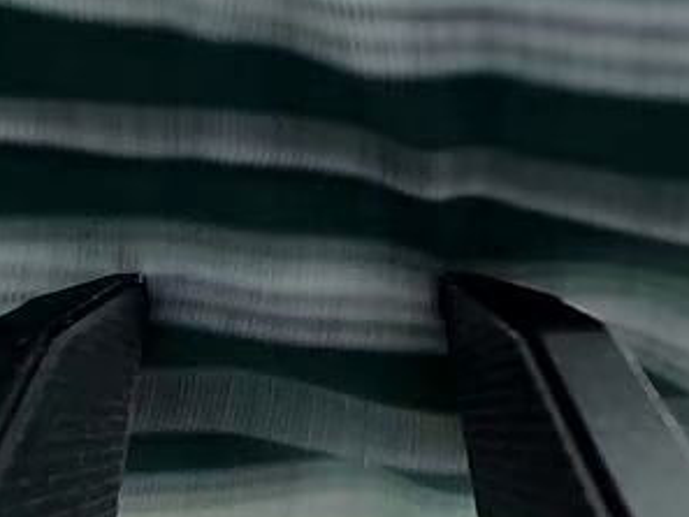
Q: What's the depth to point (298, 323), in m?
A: About 0.100 m
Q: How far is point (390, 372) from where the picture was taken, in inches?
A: About 4.1 in
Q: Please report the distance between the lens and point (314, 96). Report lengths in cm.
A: About 8.6 cm
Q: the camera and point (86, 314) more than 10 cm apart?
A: No
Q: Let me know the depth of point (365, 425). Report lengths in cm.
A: About 10.8 cm
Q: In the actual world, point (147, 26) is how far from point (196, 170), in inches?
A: About 0.7 in
